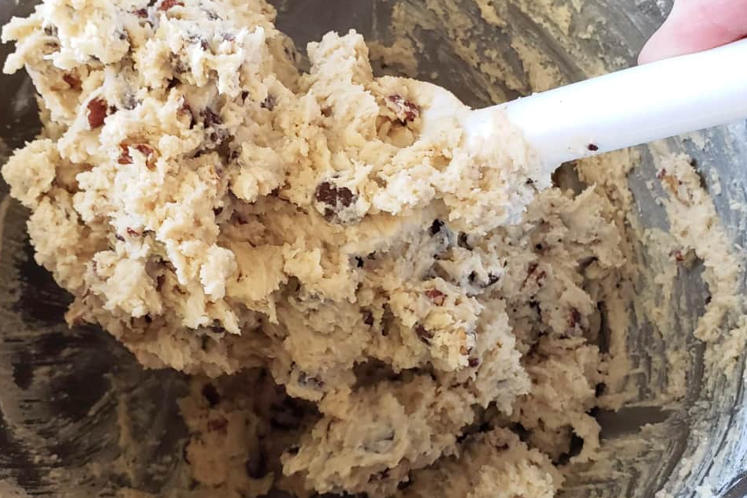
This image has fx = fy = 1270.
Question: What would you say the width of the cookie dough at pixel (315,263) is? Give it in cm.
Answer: 12 centimeters

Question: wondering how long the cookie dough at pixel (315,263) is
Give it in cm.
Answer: 19 centimeters

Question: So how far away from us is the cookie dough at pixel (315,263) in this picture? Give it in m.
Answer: 0.33 meters

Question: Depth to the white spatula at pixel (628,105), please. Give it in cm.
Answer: 31 centimeters

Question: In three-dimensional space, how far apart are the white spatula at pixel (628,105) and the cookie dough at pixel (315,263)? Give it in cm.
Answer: 9 centimeters

